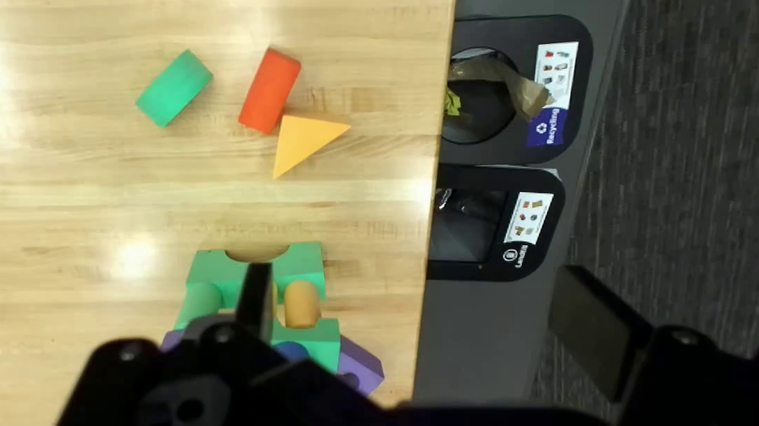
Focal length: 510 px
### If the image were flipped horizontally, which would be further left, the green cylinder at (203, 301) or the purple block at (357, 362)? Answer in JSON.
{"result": "the purple block"}

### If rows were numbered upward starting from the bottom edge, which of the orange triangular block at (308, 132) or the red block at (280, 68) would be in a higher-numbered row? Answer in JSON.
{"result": "the red block"}

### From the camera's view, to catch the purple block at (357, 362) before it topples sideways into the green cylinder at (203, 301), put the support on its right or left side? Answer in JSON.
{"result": "left"}

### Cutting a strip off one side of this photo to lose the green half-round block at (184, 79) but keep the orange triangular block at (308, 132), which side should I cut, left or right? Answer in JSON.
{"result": "left"}

